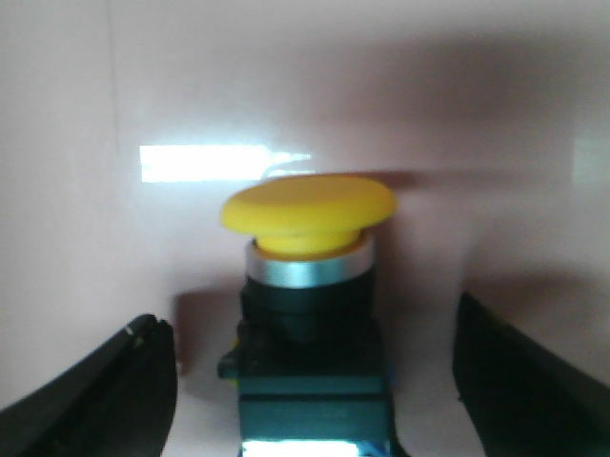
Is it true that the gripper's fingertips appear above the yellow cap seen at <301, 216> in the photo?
No.
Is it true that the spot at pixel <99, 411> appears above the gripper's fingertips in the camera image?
No.
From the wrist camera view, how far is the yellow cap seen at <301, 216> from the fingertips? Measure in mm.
41 mm.
